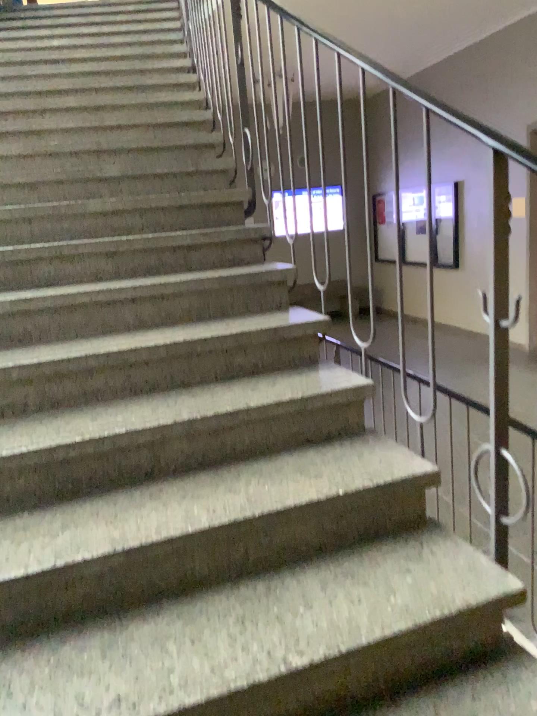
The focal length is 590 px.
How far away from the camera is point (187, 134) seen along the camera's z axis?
3.33m

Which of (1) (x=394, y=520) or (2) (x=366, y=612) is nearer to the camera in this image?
(2) (x=366, y=612)

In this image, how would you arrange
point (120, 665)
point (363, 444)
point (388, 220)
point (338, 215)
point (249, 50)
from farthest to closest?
point (249, 50) → point (338, 215) → point (363, 444) → point (388, 220) → point (120, 665)

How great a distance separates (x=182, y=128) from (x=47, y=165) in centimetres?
81

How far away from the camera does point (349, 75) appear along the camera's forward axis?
1764 mm

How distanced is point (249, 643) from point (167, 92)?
3.56m

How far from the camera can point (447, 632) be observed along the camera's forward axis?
1245mm

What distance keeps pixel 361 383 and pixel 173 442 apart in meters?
0.59

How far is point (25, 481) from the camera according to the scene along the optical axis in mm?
1493

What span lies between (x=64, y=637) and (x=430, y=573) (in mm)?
817

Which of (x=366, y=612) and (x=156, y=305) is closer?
(x=366, y=612)

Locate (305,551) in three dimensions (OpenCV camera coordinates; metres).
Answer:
(0.09, 0.49, 1.44)

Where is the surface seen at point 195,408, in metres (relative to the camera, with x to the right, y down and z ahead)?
(-0.21, 0.17, 1.72)

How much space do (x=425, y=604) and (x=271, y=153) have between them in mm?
1761

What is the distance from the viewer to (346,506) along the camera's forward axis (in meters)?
1.44

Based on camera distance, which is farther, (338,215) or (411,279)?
(338,215)

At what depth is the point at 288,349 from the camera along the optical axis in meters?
1.95

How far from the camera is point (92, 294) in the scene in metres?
2.06

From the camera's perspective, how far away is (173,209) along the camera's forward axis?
2688 mm

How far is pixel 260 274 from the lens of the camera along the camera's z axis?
2199 millimetres

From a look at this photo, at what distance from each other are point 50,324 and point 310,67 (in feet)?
3.99

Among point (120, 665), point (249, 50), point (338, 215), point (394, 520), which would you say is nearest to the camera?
point (120, 665)

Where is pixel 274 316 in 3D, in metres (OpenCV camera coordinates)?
(0.02, -0.12, 2.14)
